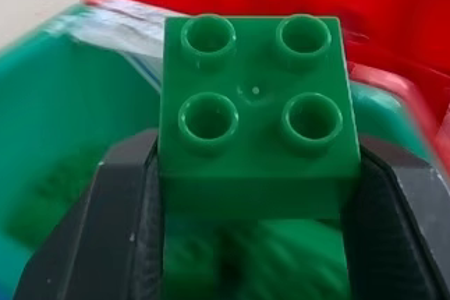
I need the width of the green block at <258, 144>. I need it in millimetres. ~32mm
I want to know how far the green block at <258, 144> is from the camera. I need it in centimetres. ~8.9cm
